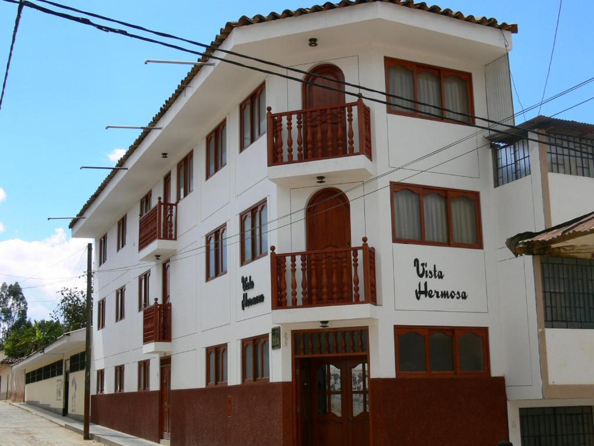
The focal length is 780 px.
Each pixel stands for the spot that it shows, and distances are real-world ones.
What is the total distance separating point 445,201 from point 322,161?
2.81 m

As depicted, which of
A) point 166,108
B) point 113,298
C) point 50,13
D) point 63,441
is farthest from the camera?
point 113,298

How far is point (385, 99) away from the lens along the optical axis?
15.8 m

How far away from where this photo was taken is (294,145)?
1577 centimetres

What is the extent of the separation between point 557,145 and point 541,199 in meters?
1.07

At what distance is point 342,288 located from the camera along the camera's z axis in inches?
579

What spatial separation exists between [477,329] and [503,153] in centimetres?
367

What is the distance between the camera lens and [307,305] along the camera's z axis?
14.8 metres

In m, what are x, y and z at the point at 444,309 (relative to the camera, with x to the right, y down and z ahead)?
(2.89, 1.69, 15.34)

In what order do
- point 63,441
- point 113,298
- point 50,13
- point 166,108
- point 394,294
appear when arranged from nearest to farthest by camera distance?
point 50,13, point 394,294, point 166,108, point 63,441, point 113,298

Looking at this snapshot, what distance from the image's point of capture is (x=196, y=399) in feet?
65.6

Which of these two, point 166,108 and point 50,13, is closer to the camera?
point 50,13

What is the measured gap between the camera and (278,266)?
50.0 ft

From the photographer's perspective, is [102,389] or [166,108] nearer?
[166,108]

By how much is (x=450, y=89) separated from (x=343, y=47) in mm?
2543

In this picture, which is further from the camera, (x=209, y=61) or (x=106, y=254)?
(x=106, y=254)

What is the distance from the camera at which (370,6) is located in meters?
14.9

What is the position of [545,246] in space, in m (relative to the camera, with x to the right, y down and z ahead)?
(3.12, 0.29, 9.77)

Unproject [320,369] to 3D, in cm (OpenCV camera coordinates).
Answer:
(48, 301, 1603)

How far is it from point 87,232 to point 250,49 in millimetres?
20247

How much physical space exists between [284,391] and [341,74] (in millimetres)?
6500

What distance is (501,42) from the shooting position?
1614 centimetres

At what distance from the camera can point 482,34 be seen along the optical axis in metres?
15.9
